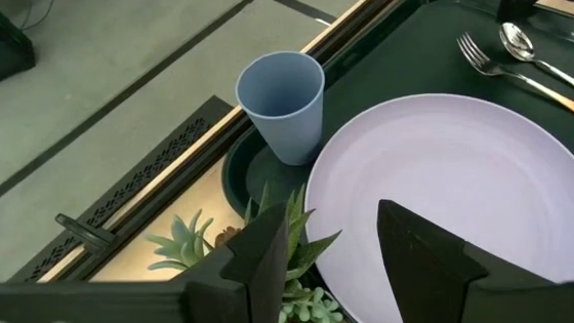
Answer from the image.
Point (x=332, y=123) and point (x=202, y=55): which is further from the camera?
I'd go with point (x=202, y=55).
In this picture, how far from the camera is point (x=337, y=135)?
Approximately 0.35 metres.
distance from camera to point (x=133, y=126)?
1.72 metres.
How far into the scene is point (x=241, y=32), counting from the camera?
1.99 metres, roughly.
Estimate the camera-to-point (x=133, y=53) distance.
Around 2.05 metres.
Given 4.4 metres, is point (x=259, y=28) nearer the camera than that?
Yes.
